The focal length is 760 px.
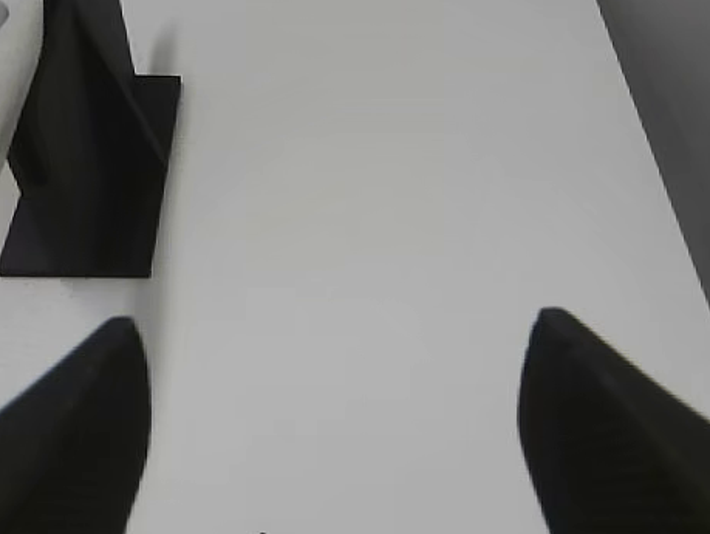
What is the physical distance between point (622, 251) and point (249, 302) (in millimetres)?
212

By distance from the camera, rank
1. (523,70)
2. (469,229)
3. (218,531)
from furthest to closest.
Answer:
(523,70)
(469,229)
(218,531)

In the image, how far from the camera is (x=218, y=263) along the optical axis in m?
0.411

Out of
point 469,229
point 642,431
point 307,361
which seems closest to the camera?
point 642,431

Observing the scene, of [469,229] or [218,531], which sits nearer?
[218,531]

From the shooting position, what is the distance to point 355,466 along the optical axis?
0.355 meters

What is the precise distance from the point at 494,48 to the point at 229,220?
0.772 feet

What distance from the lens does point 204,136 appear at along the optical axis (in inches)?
18.21

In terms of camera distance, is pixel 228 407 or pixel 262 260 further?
pixel 262 260

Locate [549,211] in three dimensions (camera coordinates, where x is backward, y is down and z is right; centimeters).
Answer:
(-44.8, -3.3, 11.5)

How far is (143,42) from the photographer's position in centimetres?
50.7

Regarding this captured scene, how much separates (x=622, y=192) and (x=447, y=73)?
0.461 ft

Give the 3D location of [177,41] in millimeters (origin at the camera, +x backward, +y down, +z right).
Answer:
(-510, -154, -122)

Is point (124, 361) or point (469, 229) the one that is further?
point (469, 229)

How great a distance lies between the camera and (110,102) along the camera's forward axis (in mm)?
402

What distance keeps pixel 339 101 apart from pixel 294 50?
0.057m

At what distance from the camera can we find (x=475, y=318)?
0.403 metres

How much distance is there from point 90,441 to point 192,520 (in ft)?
0.852

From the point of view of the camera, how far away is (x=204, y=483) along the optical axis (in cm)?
34.5

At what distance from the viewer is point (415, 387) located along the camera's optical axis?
14.90 inches

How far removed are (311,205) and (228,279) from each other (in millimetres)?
69

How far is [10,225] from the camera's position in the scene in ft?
1.349

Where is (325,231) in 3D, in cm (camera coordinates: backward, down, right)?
(-42.8, -2.0, -1.7)
